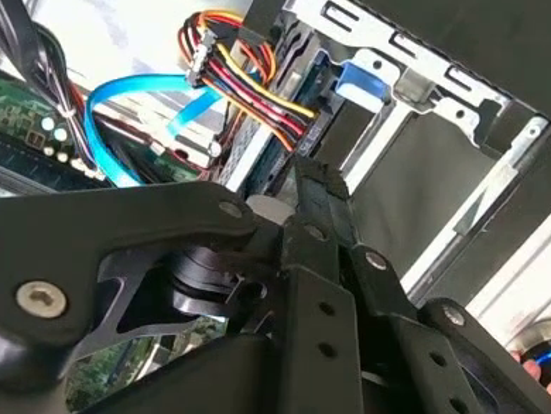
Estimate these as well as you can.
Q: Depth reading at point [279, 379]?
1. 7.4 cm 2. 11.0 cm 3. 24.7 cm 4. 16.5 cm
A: 1.
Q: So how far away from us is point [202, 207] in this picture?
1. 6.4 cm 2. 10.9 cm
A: 2.
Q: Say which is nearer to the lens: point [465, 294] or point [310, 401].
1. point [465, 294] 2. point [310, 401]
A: 2.
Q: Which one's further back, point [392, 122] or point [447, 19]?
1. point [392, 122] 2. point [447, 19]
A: 1.
